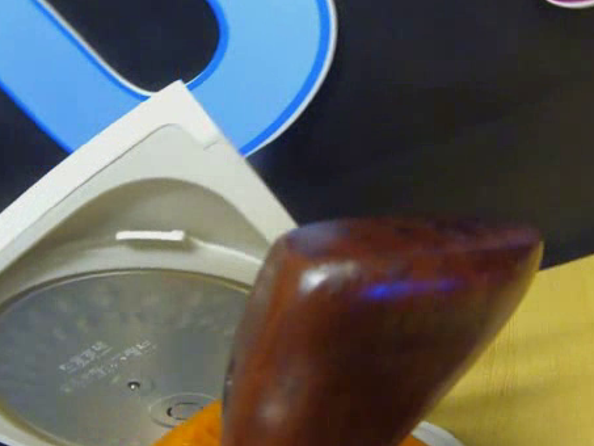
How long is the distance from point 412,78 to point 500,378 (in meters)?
0.37

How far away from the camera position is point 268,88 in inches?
10.14

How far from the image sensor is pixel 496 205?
1.173 ft

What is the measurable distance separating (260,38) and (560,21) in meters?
0.21

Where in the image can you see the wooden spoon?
(346, 367)

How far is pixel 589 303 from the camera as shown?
0.39 m

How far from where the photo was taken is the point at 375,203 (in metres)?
0.35

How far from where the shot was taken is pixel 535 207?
0.36m

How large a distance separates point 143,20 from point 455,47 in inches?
8.04

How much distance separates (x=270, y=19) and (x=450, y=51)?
4.79 inches

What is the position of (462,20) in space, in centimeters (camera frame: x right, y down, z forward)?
(11.0, -14.7, 22.9)

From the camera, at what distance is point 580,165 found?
0.31 metres

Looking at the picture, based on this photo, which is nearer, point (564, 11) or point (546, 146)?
point (564, 11)

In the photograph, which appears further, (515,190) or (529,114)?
(515,190)

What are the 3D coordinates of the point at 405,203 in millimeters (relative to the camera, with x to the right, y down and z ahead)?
(94, -18, 352)

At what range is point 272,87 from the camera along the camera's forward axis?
258mm

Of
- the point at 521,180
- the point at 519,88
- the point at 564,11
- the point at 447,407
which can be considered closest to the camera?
the point at 564,11

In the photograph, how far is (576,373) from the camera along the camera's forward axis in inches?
13.29
